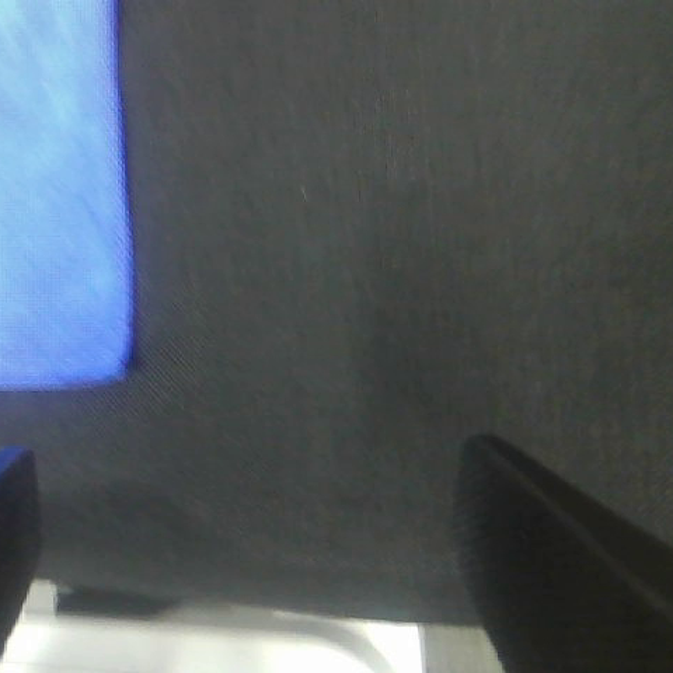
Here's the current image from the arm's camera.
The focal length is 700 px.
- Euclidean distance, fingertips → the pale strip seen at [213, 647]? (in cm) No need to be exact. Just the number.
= 19
